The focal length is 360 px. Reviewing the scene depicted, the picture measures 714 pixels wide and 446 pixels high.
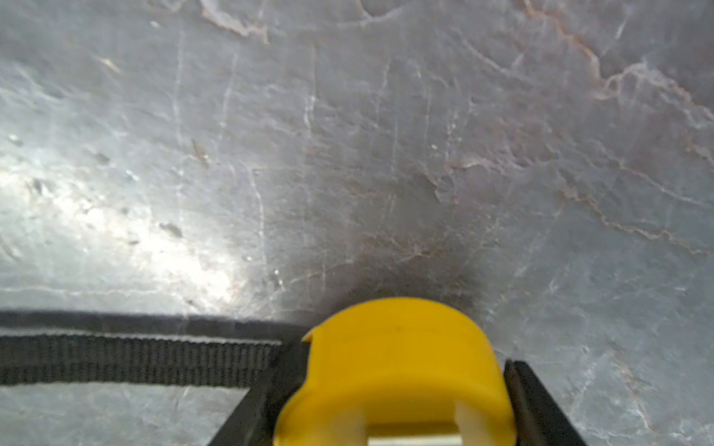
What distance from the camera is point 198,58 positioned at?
0.077 metres

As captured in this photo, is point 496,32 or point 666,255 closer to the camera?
point 496,32

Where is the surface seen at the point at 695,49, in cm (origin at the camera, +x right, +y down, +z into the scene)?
(8.3, -4.0, 7.8)

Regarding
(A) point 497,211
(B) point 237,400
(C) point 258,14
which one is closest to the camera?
(C) point 258,14

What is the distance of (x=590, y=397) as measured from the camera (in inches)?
4.93

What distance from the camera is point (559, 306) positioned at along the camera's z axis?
0.108 metres

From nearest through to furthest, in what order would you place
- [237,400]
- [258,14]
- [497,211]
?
1. [258,14]
2. [497,211]
3. [237,400]

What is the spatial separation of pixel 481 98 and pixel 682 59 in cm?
5.2

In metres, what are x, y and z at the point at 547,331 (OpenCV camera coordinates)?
(0.060, 0.032, 0.112)

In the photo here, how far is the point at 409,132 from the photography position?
8.4 cm

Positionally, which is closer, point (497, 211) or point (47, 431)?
point (497, 211)

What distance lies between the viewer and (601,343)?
11.5 centimetres

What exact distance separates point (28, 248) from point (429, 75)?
100 mm

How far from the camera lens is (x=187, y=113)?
0.081m

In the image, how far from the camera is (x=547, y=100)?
82 millimetres

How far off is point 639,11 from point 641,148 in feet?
0.105

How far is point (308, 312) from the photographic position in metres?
0.104

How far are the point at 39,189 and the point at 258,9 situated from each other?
2.41 inches

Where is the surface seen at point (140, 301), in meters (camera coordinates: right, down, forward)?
(-0.054, 0.018, 0.100)

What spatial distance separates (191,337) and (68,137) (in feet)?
0.177

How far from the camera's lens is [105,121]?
82 mm
